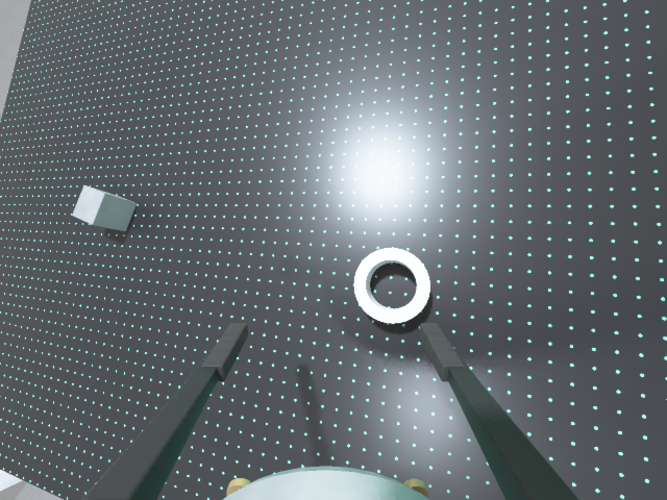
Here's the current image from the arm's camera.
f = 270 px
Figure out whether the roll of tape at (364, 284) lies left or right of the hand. right
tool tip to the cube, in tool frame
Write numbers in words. two hundred nine millimetres to the left, then forty-three millimetres up, then one hundred twenty-three millimetres forward
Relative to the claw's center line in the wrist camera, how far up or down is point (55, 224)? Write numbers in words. eighteen millimetres up
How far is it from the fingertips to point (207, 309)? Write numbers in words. one hundred forty-one millimetres
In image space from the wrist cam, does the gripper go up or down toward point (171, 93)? up
